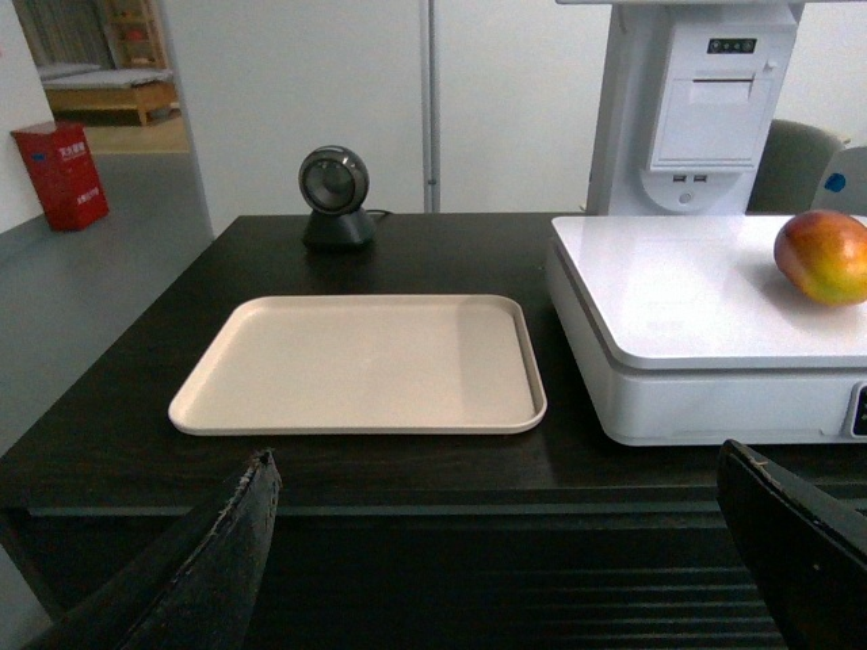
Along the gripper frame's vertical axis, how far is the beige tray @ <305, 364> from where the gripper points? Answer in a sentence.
The TCP, moving up or down in the end effector's frame to center on the beige tray @ <305, 364>, needs to go 21.0 centimeters down.
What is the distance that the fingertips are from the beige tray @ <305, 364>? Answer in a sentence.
The beige tray @ <305, 364> sits 43.1 centimeters from the gripper's fingertips.
